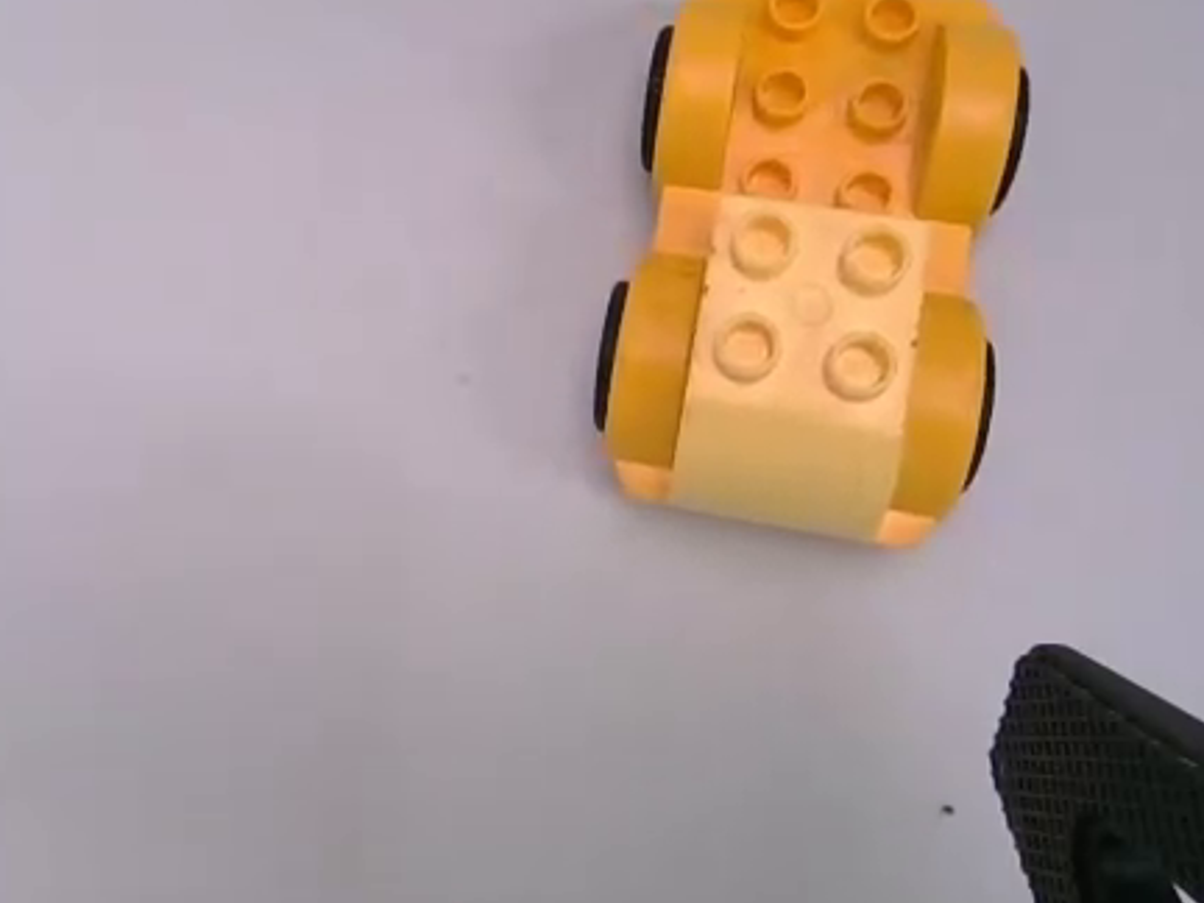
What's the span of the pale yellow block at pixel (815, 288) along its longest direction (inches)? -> 2
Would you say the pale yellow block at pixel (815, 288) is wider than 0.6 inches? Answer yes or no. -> yes
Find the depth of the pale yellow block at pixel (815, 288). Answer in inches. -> 6
